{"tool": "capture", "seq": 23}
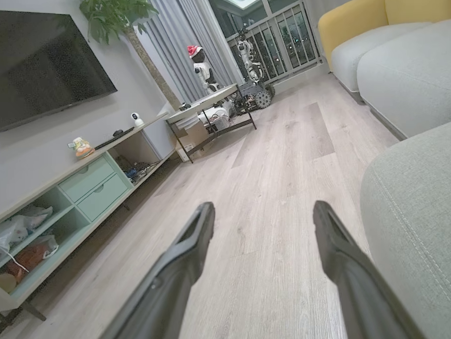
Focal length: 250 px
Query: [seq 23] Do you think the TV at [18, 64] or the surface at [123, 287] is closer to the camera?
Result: the surface at [123, 287]
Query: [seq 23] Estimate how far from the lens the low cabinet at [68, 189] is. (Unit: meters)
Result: about 1.62m
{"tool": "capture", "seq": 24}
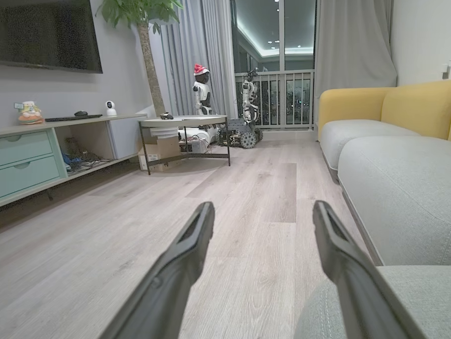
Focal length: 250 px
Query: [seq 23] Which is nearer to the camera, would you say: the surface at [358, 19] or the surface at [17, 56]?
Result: the surface at [17, 56]
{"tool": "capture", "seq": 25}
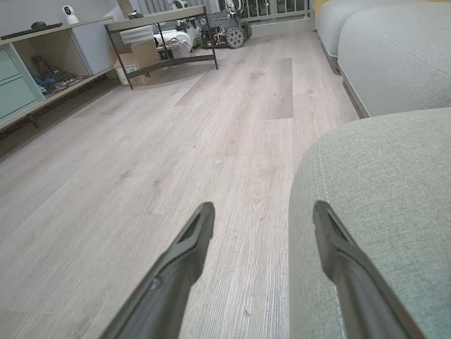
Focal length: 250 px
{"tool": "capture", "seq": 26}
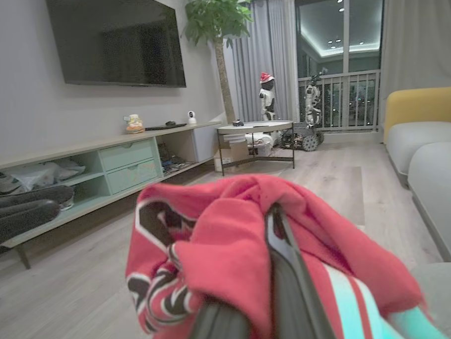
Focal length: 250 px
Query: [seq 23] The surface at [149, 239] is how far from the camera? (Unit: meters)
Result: about 1.49m
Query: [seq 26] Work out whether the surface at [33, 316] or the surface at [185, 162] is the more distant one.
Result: the surface at [185, 162]
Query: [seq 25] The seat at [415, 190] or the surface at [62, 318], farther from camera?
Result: the surface at [62, 318]
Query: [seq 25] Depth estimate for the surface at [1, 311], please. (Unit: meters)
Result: about 0.65m
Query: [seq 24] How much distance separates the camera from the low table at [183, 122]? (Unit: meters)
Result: about 2.19m
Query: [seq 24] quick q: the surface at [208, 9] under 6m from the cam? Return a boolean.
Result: true
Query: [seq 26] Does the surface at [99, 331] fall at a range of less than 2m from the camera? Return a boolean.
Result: true
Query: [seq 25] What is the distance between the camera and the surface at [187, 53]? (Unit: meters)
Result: about 2.76m
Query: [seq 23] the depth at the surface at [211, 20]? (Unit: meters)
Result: about 3.51m
